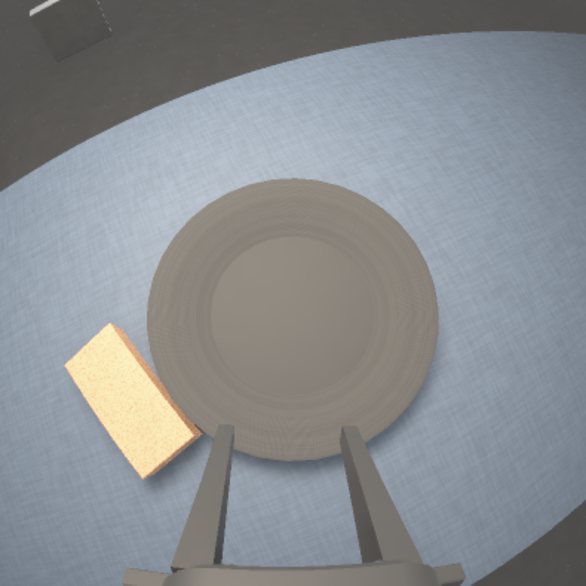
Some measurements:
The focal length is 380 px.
Q: Vertically, in the tool's frame, how far is it from the tool tip's line to the spot at pixel column 135, row 238? Answer in inches. Just the number. Count up as positive.
A: 1.6
Q: how far left or right do the fingers have to go to be in line with the plate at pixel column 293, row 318
Answer in inches. Just the number. Positive means right.
A: 0.5
Q: Range to the plate? Answer in inches. Just the number.
A: 13.4
Q: How far must the jaws travel forward to reach the level of the box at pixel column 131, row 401? Answer in inches. Just the number.
A: 5.3
Q: How much do I need to move up or down, in my own frame, to center the gripper on the spot at pixel column 297, row 561? Answer in inches. Just the number. Use signs: + is up.
A: -8.1
Q: left/right distance from the fingertips to the box
Answer in inches. Just the number. Positive means right.
A: -4.9
Q: which way in the cam pic up or down so the jaws face the spot at pixel column 95, row 539
A: down
